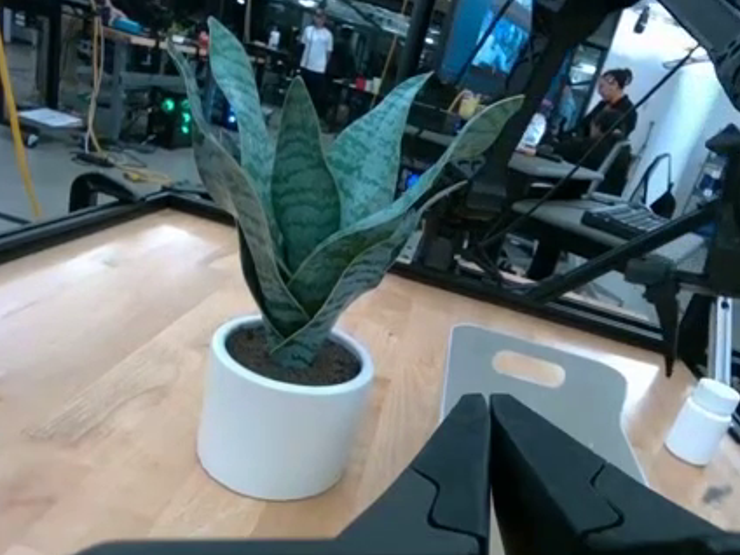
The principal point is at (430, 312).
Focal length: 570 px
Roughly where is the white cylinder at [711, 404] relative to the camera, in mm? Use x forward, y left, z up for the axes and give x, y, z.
484, -242, -78
